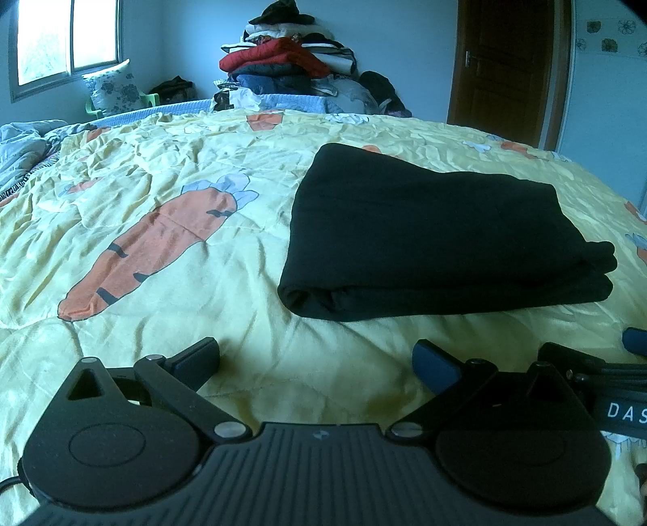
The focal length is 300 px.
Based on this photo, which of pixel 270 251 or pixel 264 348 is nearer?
pixel 264 348

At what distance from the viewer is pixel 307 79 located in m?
1.641

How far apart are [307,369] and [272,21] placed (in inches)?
88.71

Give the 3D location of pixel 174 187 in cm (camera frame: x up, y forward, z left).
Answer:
(9.6, 30.4, 16.6)

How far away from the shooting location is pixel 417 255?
0.566ft

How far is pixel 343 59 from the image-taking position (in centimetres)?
171.1

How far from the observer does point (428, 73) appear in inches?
74.64

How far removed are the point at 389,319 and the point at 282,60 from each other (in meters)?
1.835

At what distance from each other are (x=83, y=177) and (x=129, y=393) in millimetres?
480

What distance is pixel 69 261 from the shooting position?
197 millimetres

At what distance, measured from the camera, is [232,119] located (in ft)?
1.986

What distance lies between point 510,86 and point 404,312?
103.59 inches

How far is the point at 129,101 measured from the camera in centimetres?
161.9

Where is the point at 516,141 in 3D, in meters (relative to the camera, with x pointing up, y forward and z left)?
(1.099, 1.961, -1.649)

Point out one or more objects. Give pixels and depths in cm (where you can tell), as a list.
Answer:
- brown door (505,65): 162.8 cm
- floral pillow (115,87): 148.4 cm
- yellow carrot-print bedspread (210,211): 26.4 cm
- window (65,36)

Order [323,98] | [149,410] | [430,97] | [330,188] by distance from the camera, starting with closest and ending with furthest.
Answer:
[149,410] < [330,188] < [323,98] < [430,97]

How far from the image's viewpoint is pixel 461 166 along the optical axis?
1.285 feet

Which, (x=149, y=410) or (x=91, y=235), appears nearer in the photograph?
(x=149, y=410)
